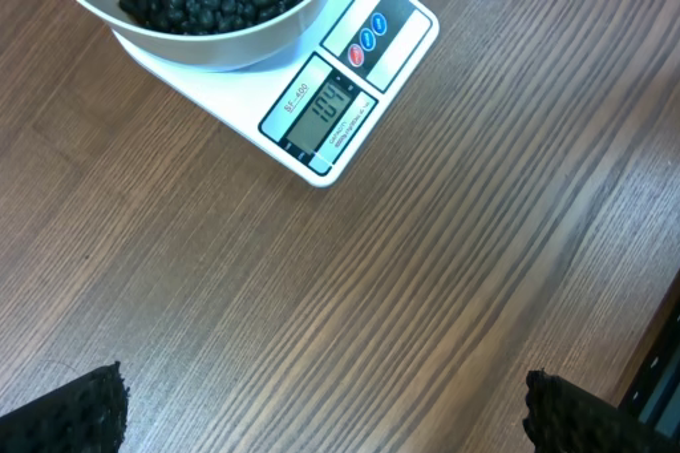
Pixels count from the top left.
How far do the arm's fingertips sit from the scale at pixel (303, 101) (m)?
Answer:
Estimated at 0.229 meters.
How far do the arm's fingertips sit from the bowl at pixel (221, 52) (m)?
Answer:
Estimated at 0.186 meters.
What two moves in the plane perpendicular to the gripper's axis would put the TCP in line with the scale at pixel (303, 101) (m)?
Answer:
You'd move 0.022 meters to the left and 0.029 meters up.
